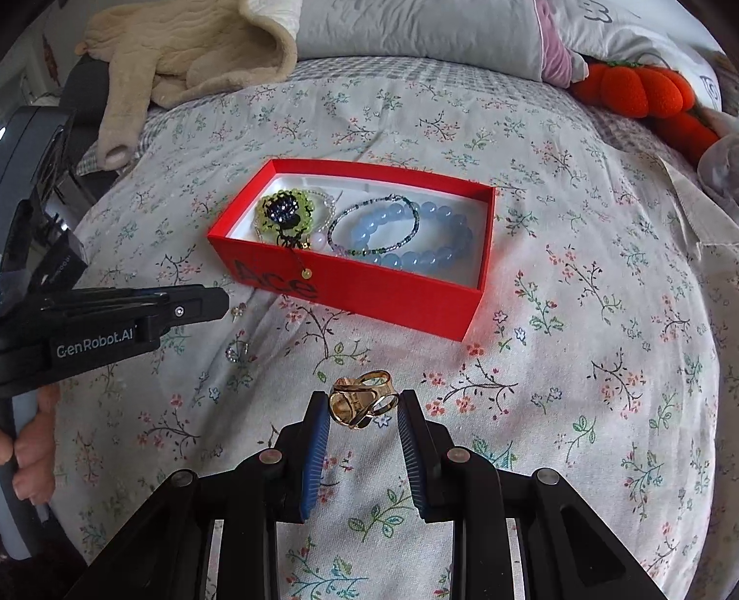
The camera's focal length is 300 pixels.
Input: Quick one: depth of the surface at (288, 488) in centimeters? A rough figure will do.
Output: 6
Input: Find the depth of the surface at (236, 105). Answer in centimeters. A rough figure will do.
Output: 42
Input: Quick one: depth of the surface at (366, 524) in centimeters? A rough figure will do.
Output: 12
